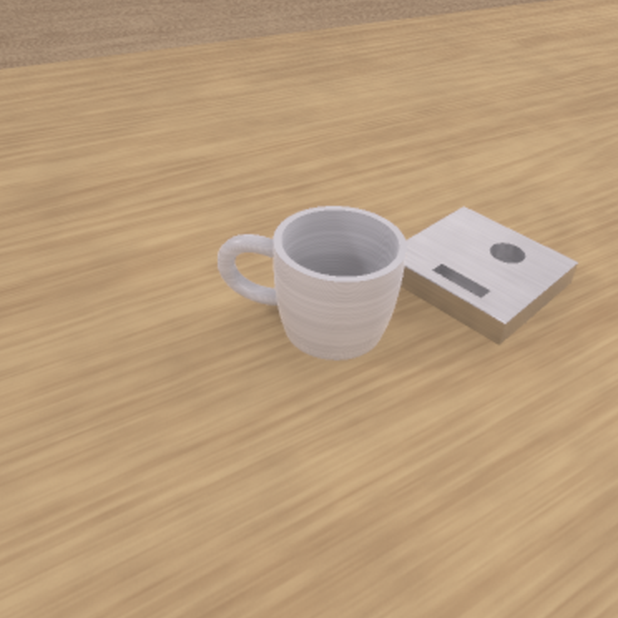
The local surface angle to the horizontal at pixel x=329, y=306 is 88°.
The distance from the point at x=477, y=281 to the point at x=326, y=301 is 12 cm.
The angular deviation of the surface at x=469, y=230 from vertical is 90°.
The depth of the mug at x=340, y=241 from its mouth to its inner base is 5 cm.
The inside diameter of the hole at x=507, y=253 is 2 cm.
